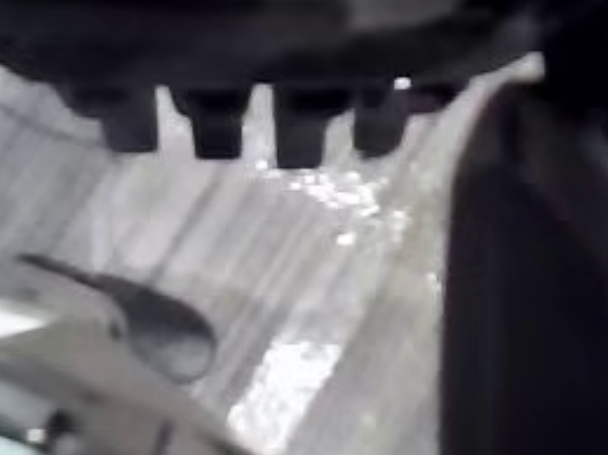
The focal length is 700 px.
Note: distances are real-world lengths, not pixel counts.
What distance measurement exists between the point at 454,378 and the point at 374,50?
28 mm

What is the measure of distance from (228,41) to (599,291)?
3.3 cm

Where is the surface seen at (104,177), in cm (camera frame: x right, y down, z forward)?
(-17.1, -4.2, 58.9)

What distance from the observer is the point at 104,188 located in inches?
23.14

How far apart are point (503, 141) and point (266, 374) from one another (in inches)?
22.65

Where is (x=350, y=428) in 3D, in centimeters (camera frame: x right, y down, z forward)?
(4.1, 17.8, 62.5)

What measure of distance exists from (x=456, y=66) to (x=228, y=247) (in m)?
0.552

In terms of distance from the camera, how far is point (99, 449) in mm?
80

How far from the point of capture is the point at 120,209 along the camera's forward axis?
0.590m

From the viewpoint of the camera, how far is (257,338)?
608 mm

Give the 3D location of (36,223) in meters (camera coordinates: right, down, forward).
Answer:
(-0.226, -0.002, 0.578)

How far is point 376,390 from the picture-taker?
0.630 meters

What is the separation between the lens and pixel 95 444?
81 mm

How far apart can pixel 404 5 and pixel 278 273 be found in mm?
563

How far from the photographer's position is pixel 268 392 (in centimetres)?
61.0

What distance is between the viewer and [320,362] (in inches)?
24.38

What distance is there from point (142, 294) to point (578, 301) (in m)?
0.566

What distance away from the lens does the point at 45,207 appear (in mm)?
579
